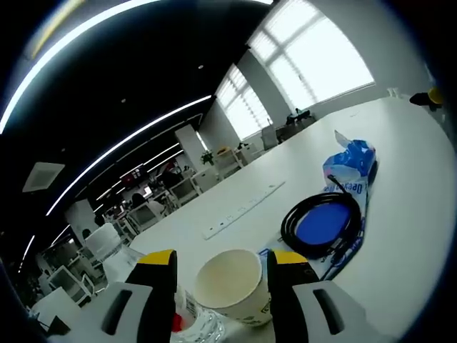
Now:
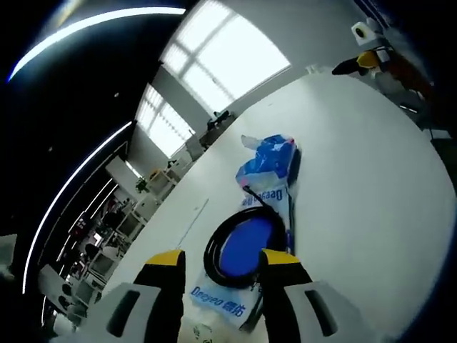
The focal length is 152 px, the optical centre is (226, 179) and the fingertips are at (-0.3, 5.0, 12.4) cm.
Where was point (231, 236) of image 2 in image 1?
[309, 213]
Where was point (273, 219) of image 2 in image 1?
[352, 206]
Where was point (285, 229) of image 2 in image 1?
[361, 216]
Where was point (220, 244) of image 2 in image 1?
[298, 217]
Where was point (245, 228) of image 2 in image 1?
[323, 209]
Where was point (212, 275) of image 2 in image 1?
[287, 240]
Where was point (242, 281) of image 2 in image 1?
[315, 252]
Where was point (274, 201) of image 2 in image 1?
[354, 193]
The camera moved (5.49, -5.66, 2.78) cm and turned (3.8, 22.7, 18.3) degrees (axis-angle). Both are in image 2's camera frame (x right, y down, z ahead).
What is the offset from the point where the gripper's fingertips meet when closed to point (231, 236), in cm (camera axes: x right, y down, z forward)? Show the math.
In image 1: (309, 213)
Lens distortion: too large to triangulate
Depth ~ 25.8 cm
Right of the camera ~ 0.9 cm
Down from the camera ~ 10.1 cm
Offset = (right, down, depth) - fingertips = (0.9, 10.1, 25.8) - (-0.3, 5.0, 12.4) = (1.2, 5.1, 13.4) cm
Between the fingers? no
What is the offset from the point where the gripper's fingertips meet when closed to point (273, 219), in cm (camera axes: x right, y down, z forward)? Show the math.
In image 1: (352, 206)
Lens distortion: too large to triangulate
Depth ~ 22.2 cm
Right of the camera ~ 7.3 cm
Down from the camera ~ 6.1 cm
Offset = (right, down, depth) - fingertips = (7.3, 6.1, 22.2) - (-0.3, 5.0, 12.4) = (7.6, 1.1, 9.8) cm
Between the fingers? no
